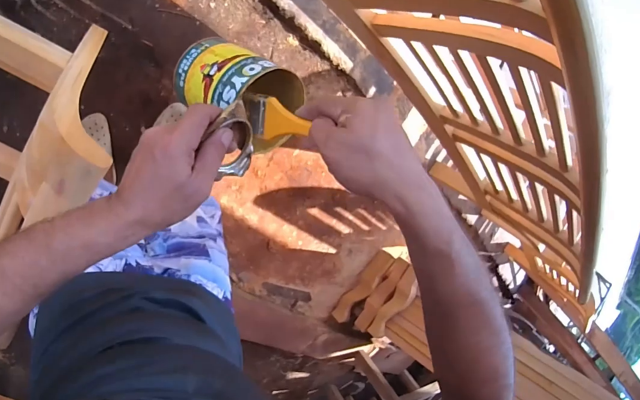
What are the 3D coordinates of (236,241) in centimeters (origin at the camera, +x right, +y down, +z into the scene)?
(-34.9, 17.4, 152.5)

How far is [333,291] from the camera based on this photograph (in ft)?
6.609

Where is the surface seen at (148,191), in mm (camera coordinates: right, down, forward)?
(-146, -8, 293)

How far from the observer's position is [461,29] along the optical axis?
58.4 centimetres

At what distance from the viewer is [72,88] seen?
0.501 metres

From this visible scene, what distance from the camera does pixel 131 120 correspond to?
104.4 centimetres

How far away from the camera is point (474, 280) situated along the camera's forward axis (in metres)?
0.297

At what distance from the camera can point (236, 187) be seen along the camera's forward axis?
1.398 m

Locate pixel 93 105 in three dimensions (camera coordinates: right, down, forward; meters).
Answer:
(-0.713, -0.318, 1.003)

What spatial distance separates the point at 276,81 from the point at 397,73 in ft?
2.079

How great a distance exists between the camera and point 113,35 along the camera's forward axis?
3.026 ft

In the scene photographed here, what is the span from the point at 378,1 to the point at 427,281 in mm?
598

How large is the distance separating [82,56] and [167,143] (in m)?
0.514

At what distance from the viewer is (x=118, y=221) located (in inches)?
11.16

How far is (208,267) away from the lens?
62.8 centimetres

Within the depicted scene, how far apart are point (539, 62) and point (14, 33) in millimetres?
907
